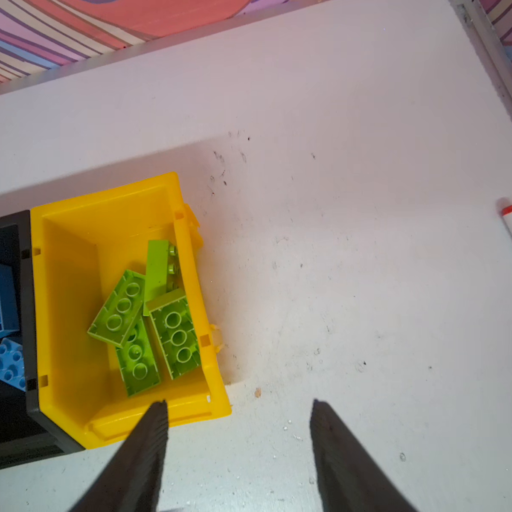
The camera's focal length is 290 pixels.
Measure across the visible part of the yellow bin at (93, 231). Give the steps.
Actual size ~ 12.0 cm
Edges: (36, 328), (202, 297)
Size in pixels = sqrt((202 - 36)**2 + (328 - 297)**2) = 169 px
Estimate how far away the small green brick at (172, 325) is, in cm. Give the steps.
Actual size ~ 6.8 cm
Edges: (164, 294), (185, 373)
Size in pixels = sqrt((185 - 164)**2 + (373 - 294)**2) = 82 px
Depth = focal length * actual size / size in pixels = 290 * 6.8 / 82 = 24.0 cm
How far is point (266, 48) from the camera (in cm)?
34.1
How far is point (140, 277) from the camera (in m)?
0.28
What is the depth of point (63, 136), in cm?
33.8
